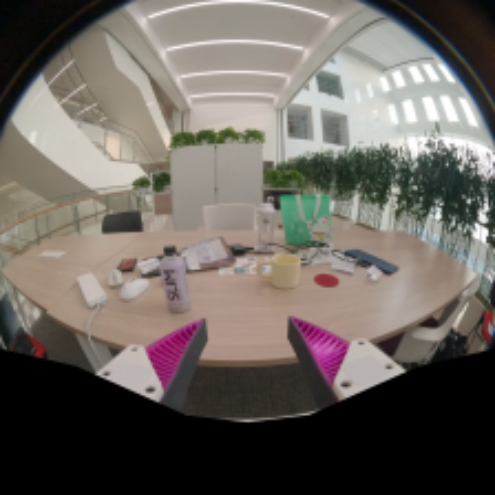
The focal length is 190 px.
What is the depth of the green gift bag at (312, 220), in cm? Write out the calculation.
Physical span ≈ 24.1 cm
Endpoints: (283, 220), (330, 220)
Span in the image = 330 − 283 = 47 px
Depth = focal length × physical span / span in the image = 190 × 24.1 / 47 = 97.4 cm
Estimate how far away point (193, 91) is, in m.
5.197
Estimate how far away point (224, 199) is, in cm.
324.9
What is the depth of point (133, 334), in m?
0.353
